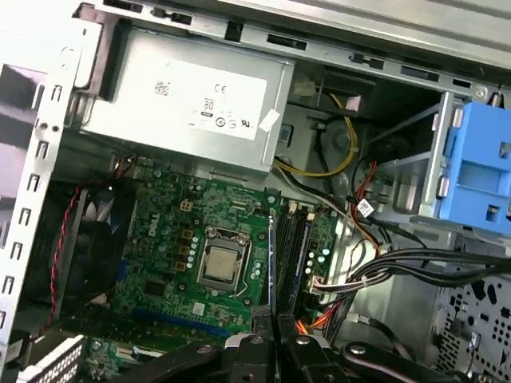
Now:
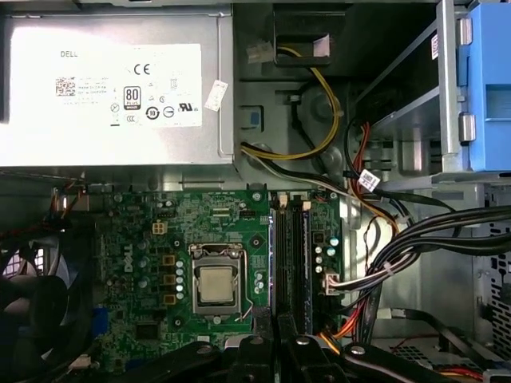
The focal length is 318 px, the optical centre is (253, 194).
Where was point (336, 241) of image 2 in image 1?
[327, 251]
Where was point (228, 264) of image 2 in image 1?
[235, 249]
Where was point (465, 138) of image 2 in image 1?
[439, 194]
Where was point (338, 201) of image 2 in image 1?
[336, 219]
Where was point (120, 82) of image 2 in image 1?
[202, 94]
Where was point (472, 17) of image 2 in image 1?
[464, 109]
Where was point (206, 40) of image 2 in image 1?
[271, 79]
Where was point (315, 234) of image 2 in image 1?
[312, 242]
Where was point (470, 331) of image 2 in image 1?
[420, 351]
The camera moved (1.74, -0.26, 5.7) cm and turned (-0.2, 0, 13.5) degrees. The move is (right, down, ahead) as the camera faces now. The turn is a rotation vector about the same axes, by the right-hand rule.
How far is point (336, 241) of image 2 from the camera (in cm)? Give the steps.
Same point in image 1: (327, 251)
Lens distortion: small
Corrected for the turn = (327, 251) rotated by (0.2, 0, -13.5) degrees = (338, 231)
Parallax in y = 231 - 241 = -10 px
Pixels from centre = 231 - 194 = 37 px
Depth = (focal length * move down - pixels from centre * move ahead) / parallax = (318 * (-0.26) - 37 * 5.7) / (-10) = (-82.68 - 210.9) / (-10) = -293.58 / (-10) = 29.4 cm
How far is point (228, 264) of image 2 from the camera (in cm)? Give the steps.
Same point in image 1: (235, 249)
Lens distortion: small
Corrected for the turn = (235, 249) rotated by (0.2, 0, -13.5) degrees = (248, 251)
Parallax in x = 248 - 228 = 20 px
Pixels from centre = 248 - 253 = -5 px
Depth = (focal length * move right - pixels from centre * move ahead) / parallax = (318 * 1.74 - (-5) * 5.7) / 20 = (553.32 - (-28.5)) / 20 = 581.82 / 20 = 29.1 cm
